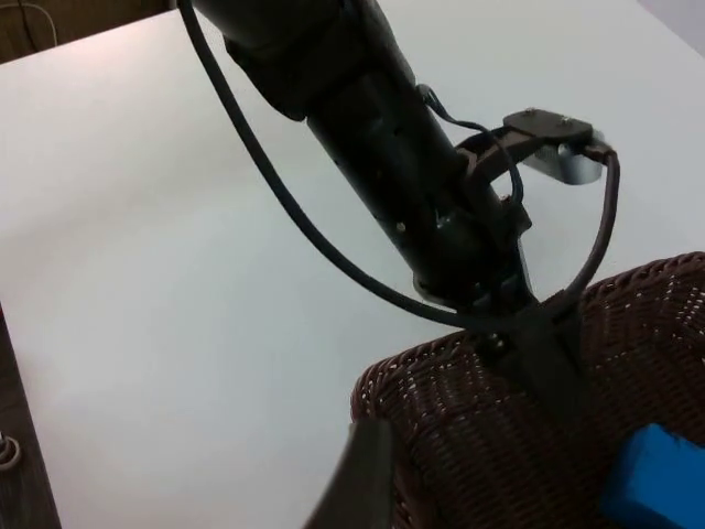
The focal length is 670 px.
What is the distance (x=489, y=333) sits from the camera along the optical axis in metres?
0.351

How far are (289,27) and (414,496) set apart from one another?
0.915 feet

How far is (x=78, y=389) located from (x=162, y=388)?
6.0cm

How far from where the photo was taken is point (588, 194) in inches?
23.17

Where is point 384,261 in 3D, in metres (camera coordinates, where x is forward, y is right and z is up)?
(0.550, 0.028, 0.018)

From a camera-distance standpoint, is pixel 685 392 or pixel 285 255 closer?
pixel 685 392

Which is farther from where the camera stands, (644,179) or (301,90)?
(644,179)

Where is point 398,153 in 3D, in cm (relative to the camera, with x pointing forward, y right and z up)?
(32.8, 2.3, 6.4)

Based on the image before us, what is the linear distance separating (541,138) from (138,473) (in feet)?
1.102

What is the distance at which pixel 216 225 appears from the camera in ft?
1.869

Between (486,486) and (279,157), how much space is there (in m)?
0.337

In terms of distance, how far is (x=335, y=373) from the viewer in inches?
19.65

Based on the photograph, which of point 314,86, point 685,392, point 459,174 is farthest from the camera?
point 685,392

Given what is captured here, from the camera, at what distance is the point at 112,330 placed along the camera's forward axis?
0.516 m

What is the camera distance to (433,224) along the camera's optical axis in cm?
34.7

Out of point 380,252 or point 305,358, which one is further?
point 380,252

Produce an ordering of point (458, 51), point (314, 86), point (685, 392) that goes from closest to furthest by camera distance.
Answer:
point (314, 86) → point (685, 392) → point (458, 51)

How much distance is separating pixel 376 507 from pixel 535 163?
0.341 metres

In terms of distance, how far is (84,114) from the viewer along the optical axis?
0.636 m

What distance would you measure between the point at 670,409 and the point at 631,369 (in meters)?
0.036

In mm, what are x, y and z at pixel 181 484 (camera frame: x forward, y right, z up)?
(455, -115, -135)

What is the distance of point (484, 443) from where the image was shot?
45.9cm

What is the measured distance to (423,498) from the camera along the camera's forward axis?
0.430 meters
